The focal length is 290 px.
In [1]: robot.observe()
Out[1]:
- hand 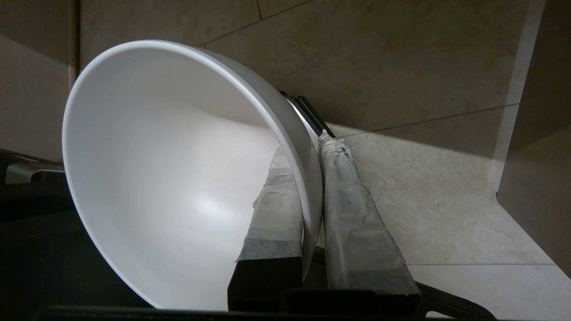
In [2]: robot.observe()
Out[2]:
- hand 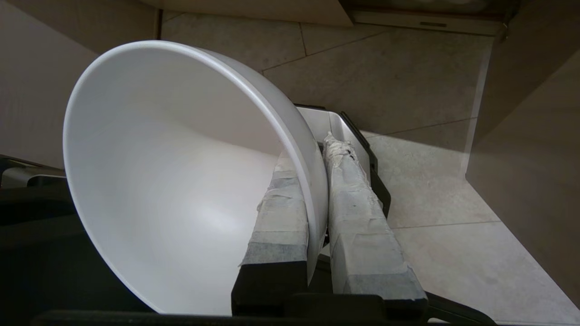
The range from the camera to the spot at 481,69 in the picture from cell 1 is 58 cm.
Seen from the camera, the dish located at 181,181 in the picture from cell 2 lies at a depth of 16 cm.
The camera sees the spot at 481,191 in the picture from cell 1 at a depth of 62 cm.
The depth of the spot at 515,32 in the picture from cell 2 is 64 cm.
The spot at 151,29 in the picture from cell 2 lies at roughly 129 cm from the camera.
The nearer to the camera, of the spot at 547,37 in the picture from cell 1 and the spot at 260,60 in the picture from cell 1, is the spot at 547,37 in the picture from cell 1.
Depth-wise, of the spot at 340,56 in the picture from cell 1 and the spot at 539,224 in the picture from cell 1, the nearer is the spot at 539,224 in the picture from cell 1.
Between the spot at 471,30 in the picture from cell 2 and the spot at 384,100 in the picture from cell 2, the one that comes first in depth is the spot at 471,30 in the picture from cell 2.
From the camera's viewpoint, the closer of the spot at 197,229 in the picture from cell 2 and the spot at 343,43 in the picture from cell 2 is the spot at 197,229 in the picture from cell 2.
